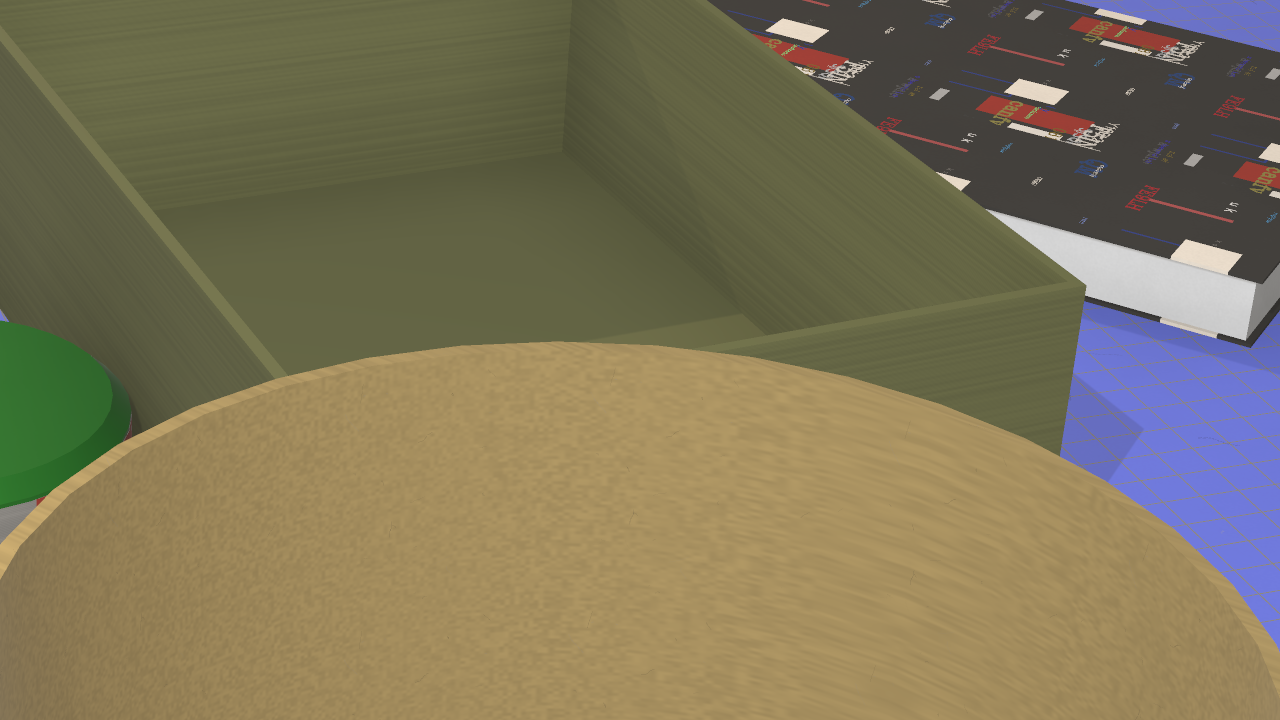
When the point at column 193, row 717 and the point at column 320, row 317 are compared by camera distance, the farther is the point at column 320, row 317.
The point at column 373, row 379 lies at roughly 53 cm from the camera.
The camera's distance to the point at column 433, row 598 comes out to 56 cm.
